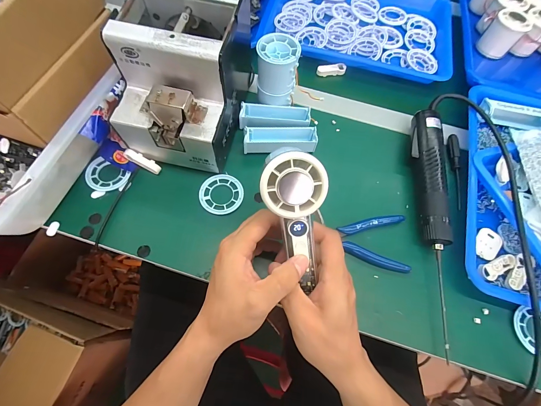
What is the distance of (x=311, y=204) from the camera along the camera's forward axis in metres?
0.239

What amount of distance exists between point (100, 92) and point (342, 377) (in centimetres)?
39.5

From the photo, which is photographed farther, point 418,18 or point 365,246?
point 418,18

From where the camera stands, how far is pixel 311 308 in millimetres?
252

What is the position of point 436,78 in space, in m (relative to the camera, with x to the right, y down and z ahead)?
(0.280, -0.208, 0.461)

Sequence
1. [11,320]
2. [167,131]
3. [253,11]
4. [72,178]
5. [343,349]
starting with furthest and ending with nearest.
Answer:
[11,320] → [253,11] → [72,178] → [167,131] → [343,349]

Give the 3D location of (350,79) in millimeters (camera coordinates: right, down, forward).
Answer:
(143, -219, 486)

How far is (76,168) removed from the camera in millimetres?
350

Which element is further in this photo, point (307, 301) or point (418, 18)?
point (418, 18)

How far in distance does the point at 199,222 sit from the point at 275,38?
276 mm

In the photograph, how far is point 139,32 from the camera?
10.86 inches

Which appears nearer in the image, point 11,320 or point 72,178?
point 72,178

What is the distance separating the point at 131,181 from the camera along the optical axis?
14.49 inches

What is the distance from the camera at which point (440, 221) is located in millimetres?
339

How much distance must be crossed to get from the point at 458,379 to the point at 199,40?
890 millimetres

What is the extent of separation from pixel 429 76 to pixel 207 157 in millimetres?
403

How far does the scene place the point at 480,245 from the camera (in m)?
0.353

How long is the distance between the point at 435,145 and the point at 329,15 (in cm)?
33.8

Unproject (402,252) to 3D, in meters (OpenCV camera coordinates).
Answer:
(0.172, 0.065, 0.357)

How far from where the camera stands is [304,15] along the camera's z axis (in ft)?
1.685

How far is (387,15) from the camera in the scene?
1.772 feet

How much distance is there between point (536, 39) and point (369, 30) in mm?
283

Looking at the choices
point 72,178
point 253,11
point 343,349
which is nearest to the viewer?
point 343,349
